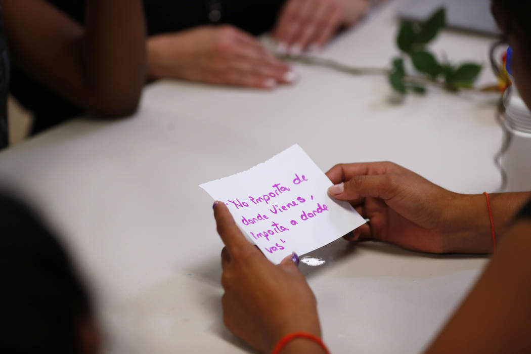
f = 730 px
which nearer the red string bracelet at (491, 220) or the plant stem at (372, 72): the red string bracelet
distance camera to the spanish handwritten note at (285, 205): 61 centimetres
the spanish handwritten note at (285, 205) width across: 10 centimetres
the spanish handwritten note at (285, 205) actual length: 14 centimetres
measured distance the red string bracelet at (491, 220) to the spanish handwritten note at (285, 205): 17 centimetres
